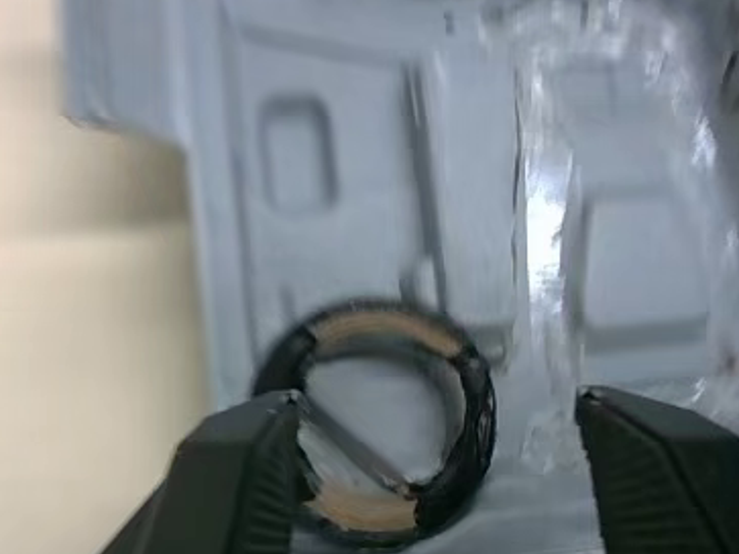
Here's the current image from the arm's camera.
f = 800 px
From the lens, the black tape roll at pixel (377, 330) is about 14.6 centimetres away.
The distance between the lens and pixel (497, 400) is 14.5 centimetres.
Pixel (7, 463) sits 14.9 centimetres from the camera.
